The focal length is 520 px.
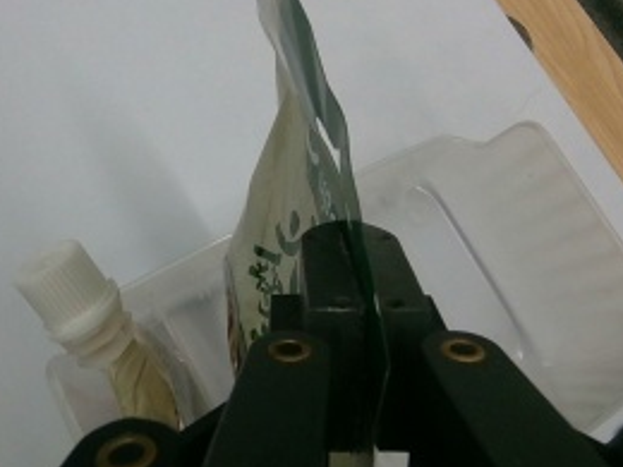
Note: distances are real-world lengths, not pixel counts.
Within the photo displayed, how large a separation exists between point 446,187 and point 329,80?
0.331 ft

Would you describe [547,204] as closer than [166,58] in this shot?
Yes

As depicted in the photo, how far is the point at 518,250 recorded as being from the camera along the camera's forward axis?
29.2 centimetres

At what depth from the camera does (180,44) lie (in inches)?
12.60

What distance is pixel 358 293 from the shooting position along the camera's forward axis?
8.6cm

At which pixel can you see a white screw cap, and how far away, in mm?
(70, 293), 114 mm

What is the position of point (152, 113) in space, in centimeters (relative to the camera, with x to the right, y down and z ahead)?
(-9.4, -7.1, 30.4)

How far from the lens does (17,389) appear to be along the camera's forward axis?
9.90 inches

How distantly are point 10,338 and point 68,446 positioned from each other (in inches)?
2.40

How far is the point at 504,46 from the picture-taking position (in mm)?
367

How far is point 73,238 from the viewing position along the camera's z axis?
0.906 feet

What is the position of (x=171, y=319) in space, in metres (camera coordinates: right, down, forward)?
(-0.074, 0.045, 0.273)

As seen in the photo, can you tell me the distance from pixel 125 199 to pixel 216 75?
96mm

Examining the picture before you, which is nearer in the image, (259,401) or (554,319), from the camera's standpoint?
(259,401)

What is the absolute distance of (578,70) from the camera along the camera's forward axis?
15.77 inches

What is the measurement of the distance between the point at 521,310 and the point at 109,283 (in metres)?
0.253

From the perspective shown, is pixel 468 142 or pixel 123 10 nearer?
pixel 468 142

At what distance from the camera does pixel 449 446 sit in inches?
2.48
